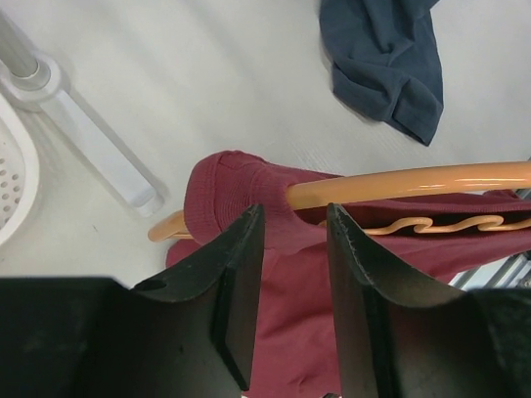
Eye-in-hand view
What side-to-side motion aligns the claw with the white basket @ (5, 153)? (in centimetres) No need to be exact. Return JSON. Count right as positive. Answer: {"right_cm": -30}
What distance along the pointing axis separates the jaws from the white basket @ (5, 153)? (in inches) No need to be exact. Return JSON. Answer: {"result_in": 7}
